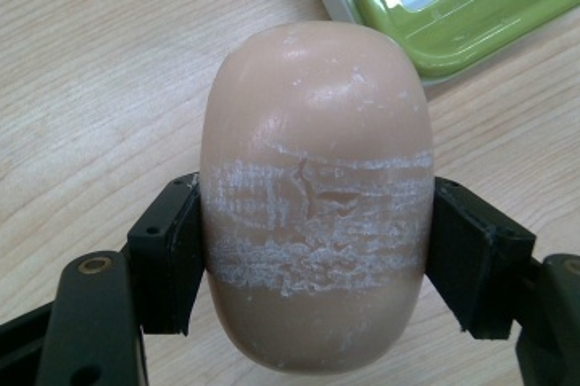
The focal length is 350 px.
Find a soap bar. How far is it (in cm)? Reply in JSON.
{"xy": [316, 177], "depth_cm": 6.3}
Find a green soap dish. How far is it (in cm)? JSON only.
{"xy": [435, 20], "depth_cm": 12.8}
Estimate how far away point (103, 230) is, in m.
0.143
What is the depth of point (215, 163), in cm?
6.8
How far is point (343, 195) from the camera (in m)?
0.064
